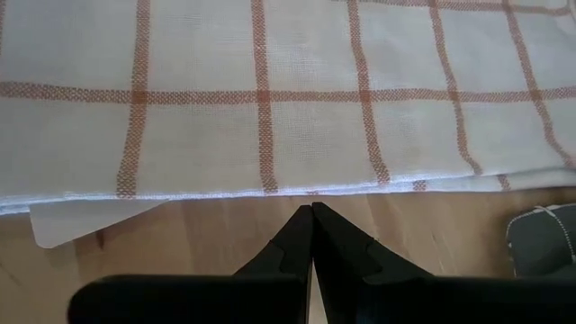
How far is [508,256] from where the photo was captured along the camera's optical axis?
158mm

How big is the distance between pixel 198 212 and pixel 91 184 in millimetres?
46

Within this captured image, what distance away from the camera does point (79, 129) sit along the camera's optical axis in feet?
0.42

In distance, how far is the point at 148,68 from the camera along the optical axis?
0.466ft

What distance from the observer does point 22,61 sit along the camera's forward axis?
0.13 m

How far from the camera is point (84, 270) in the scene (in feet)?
0.39

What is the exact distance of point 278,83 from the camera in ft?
0.51

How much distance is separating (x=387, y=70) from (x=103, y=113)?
151 millimetres

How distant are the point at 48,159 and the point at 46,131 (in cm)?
1.3

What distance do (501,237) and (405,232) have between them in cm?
6.0

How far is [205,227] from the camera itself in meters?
0.13

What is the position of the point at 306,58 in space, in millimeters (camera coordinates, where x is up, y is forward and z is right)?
(59, 161, 9)

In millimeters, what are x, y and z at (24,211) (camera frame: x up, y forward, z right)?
(-19, 119, -109)

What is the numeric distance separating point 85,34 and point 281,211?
12.8cm

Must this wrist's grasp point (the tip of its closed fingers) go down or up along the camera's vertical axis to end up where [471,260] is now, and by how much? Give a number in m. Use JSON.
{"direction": "down", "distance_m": 0.032}

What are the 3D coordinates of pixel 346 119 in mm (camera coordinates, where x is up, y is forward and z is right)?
(25, 158, 31)

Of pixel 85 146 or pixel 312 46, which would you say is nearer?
pixel 85 146

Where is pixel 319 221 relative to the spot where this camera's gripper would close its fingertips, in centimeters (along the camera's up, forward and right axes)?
(0.2, -2.2, -0.1)

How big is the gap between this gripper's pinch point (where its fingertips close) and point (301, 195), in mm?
34

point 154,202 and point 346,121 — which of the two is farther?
point 346,121

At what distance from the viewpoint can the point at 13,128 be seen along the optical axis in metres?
0.12

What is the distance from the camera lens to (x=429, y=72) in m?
0.18

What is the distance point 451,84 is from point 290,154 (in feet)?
0.37

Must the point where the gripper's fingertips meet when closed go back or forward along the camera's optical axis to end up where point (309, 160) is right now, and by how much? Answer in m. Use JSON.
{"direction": "forward", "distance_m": 0.038}
